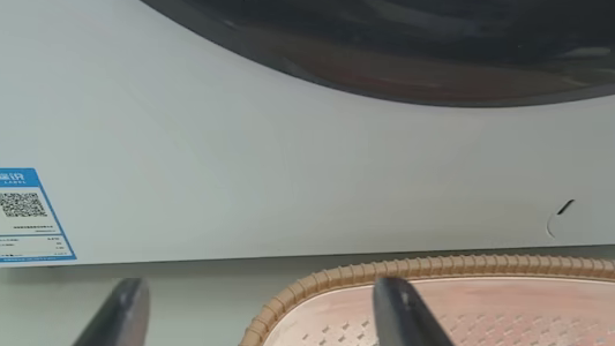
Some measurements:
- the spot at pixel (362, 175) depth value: 370 mm
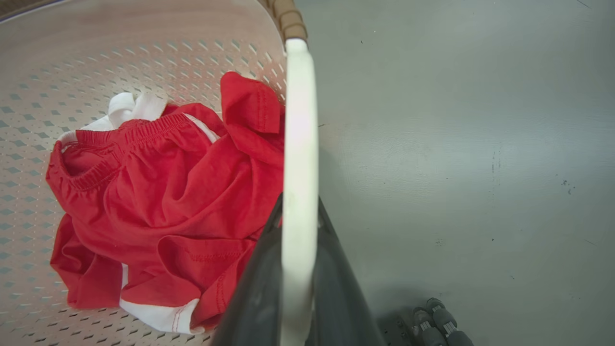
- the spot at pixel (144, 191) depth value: 174 mm
